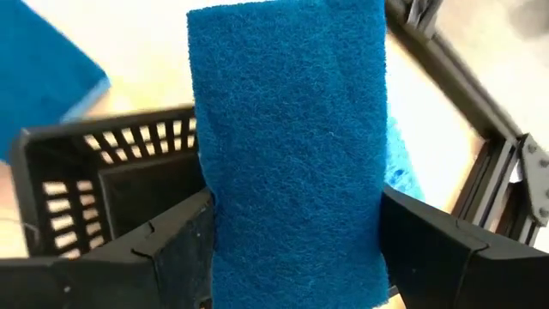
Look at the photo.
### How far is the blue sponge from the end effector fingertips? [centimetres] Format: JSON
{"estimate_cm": 3.0}

